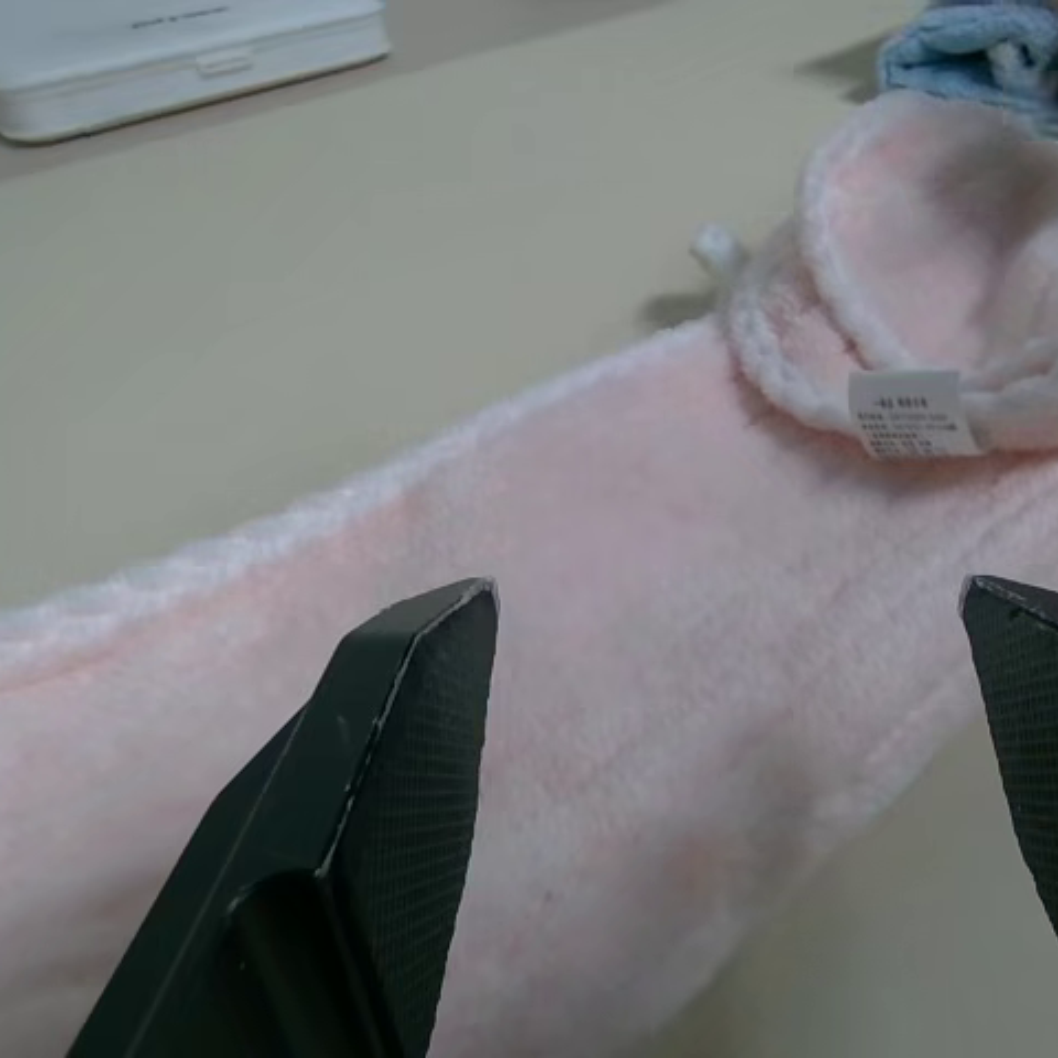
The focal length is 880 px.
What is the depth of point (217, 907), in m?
0.056
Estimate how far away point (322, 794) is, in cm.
6.2
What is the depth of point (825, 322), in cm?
19.3
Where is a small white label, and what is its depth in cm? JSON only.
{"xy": [915, 413], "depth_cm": 16.4}
